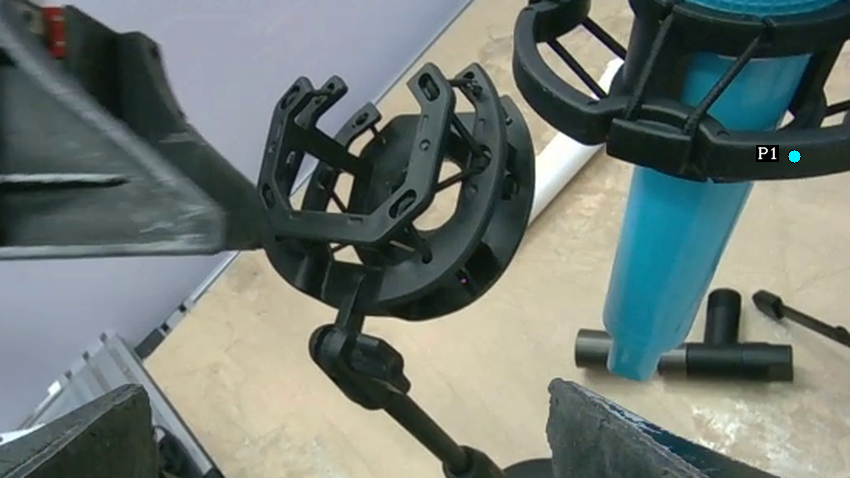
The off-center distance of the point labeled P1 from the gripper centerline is 9.1 centimetres right.
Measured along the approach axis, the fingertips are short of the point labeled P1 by 3.1 centimetres.
